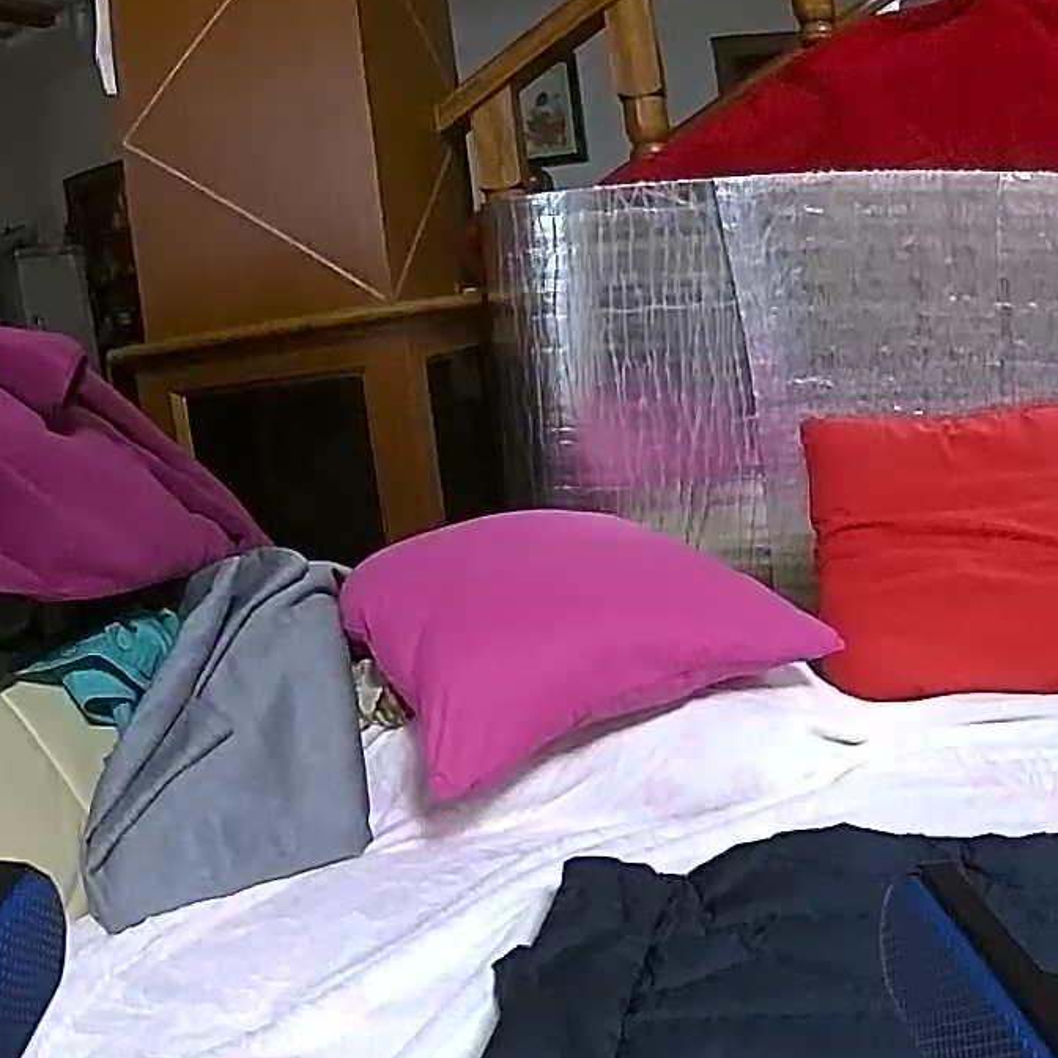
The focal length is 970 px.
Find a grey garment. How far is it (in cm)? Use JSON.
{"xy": [233, 780], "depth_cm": 84.4}
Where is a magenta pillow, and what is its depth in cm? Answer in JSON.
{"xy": [523, 630], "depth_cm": 82.8}
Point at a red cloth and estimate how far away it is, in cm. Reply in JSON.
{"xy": [1057, 62], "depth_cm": 92.0}
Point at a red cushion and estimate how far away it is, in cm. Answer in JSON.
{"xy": [969, 545], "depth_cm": 102.7}
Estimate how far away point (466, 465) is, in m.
1.283
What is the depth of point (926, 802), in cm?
75.2
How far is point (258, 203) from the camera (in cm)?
112.5
